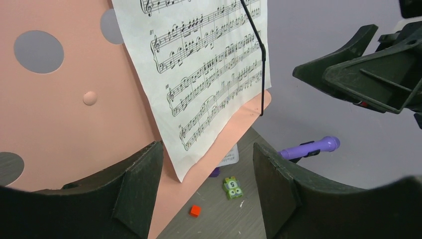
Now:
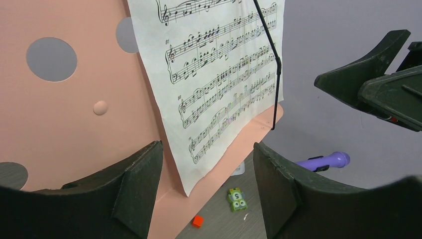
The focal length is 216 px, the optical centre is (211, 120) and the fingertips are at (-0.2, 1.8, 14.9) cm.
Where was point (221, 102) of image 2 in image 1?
[209, 91]
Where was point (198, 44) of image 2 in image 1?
[182, 33]
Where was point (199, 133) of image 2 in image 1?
[188, 121]
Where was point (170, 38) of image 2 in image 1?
[155, 28]
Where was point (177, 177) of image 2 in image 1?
[169, 164]
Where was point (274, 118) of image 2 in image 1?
[262, 104]
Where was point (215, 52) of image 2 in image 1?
[200, 41]
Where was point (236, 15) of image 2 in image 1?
[219, 3]
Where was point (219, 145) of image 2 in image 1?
[209, 132]
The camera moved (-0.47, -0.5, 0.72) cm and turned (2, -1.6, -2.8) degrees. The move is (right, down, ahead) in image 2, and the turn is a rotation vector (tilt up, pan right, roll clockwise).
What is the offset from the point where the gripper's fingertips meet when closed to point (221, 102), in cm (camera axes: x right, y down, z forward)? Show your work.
Match in image 1: (209, 91)
Lens distortion: small
With the camera's turn undone = (209, 91) rotated by (-2, 1.6, 2.8) degrees = (216, 99)
Disparity in x = 216 − 221 = -5 px, too small to triangulate
Depth by eye ≈ 21.8 cm
Right of the camera = (x − centre x) × depth / focal length = (221 − 211) × 21.8 / 216 = 1.0 cm
Down from the camera = (y − centre y) × depth / focal length = (102 − 120) × 21.8 / 216 = -1.8 cm
Offset = (right, down, depth) − fingertips = (1.0, -1.8, 21.8) − (-0.2, 1.8, 14.9) = (1.2, -3.6, 6.9) cm
If I closed now, would that point be between the fingertips? no
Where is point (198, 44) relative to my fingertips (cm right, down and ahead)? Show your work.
Match in image 1: (182, 33)
Lens distortion: small
With the camera's turn undone = (182, 33) rotated by (-2, 1.6, 2.8) degrees = (192, 41)
Disparity in x = 192 − 198 = -6 px, too small to triangulate
Depth by eye ≈ 16.5 cm
Right of the camera = (x − centre x) × depth / focal length = (198 − 211) × 16.5 / 216 = -1.0 cm
Down from the camera = (y − centre y) × depth / focal length = (44 − 120) × 16.5 / 216 = -5.8 cm
Offset = (right, down, depth) − fingertips = (-1.0, -5.8, 16.5) − (-0.2, 1.8, 14.9) = (-0.8, -7.6, 1.6) cm
If I closed now, would that point be between the fingertips? no
